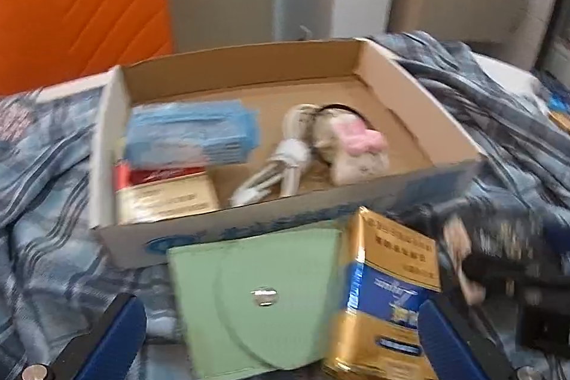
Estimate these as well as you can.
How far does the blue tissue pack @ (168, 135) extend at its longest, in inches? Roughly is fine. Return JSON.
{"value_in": 3}

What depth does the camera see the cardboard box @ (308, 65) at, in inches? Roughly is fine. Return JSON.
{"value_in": 13}

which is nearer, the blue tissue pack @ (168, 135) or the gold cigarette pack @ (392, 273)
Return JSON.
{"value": "gold cigarette pack"}

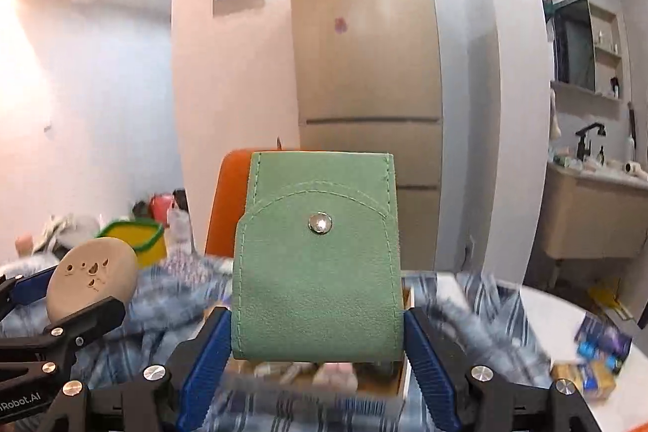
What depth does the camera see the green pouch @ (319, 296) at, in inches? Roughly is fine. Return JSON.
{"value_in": 5}

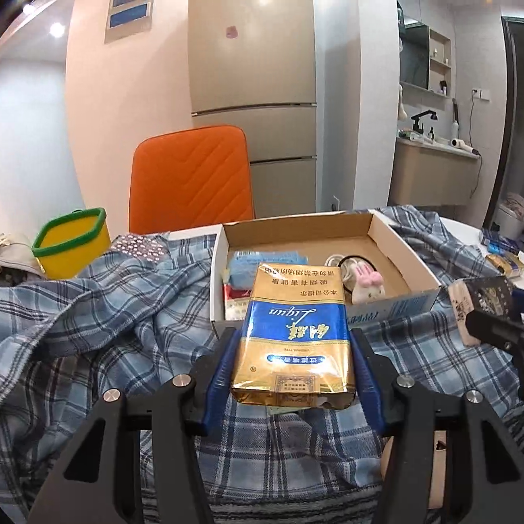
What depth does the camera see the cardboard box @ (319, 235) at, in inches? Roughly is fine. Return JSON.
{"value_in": 15}

